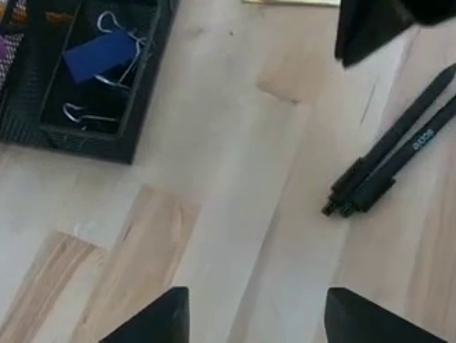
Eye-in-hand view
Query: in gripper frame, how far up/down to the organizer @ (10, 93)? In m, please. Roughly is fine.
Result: It's 0.04 m up.
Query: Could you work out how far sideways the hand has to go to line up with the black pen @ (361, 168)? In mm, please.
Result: Roughly 81 mm right.
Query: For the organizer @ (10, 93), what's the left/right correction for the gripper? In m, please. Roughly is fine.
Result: Best guess: 0.15 m left.
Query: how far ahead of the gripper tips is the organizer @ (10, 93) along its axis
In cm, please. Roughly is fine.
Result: 21 cm ahead.
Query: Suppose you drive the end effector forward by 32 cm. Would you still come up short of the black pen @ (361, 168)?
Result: No
